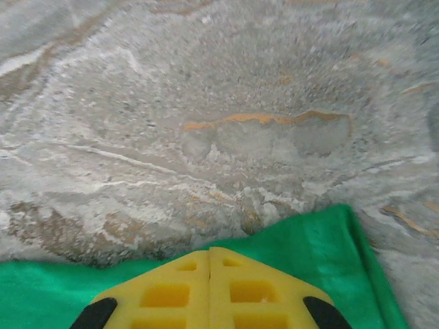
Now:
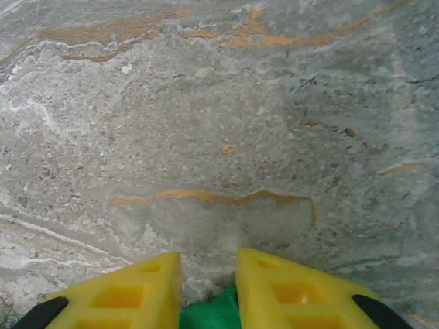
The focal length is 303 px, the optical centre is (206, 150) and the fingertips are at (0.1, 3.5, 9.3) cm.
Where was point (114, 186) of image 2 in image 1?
[186, 114]
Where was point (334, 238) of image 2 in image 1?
[365, 145]
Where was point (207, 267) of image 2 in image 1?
[262, 176]
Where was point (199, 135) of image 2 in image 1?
[262, 70]
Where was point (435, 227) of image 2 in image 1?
out of view
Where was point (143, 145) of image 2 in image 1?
[215, 80]
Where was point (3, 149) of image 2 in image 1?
[89, 89]
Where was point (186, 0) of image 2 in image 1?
out of view
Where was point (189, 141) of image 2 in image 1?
[254, 75]
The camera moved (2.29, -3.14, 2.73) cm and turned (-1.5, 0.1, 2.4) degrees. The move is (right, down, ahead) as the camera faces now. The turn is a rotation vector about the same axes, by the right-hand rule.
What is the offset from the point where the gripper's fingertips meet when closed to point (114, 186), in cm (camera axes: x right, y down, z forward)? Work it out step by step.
In image 1: (186, 114)
Lens distortion: small
With the camera's turn undone = (186, 114) rotated by (1.5, -0.1, -2.4) degrees = (184, 107)
Disparity in y = 107 - 186 = -79 px
Pixels from centre = 107 - 150 = -43 px
Depth = (focal length · move down - pixels from centre · move ahead) / disparity = (303 · (-3.14) - (-43) · 2.73) / (-79) = (-951.42 - (-117.39)) / (-79) = -834.03 / (-79) = 10.6 cm
Right of the camera = (x - centre x) · depth / focal length = (114 - 206) · 10.6 / 303 = -3.2 cm
Down from the camera = (y - centre y) · depth / focal length = (186 - 150) · 10.6 / 303 = 1.3 cm
Offset = (right, down, depth) - fingertips = (-3.2, 1.3, 10.6) - (0.1, 3.5, 9.3) = (-3.3, -2.2, 1.3) cm
Between the fingers? no
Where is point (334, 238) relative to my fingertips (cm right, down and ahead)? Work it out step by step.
In image 1: (365, 145)
Lens distortion: small
With the camera's turn undone = (365, 145) rotated by (1.5, -0.1, -2.4) degrees = (364, 130)
Disparity in y = 130 - 238 = -108 px
Pixels from centre = 130 - 150 = -20 px
Depth = (focal length · move down - pixels from centre · move ahead) / disparity = (303 · (-3.14) - (-20) · 2.73) / (-108) = (-951.42 - (-54.6)) / (-108) = -896.82 / (-108) = 8.3 cm
Right of the camera = (x - centre x) · depth / focal length = (334 - 206) · 8.3 / 303 = 3.5 cm
Down from the camera = (y - centre y) · depth / focal length = (238 - 150) · 8.3 / 303 = 2.4 cm
Offset = (right, down, depth) - fingertips = (3.5, 2.4, 8.3) - (0.1, 3.5, 9.3) = (3.4, -1.1, -1.0) cm
Between the fingers? maybe
